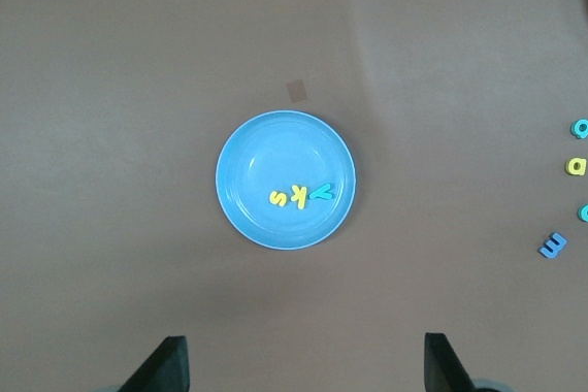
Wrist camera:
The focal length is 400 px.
Question: Any idea how wide the blue plate at (285, 173) is, in inches?
Answer: 7.8 inches

Question: The blue plate at (285, 173) — depth, in inches?
Answer: 23.1 inches

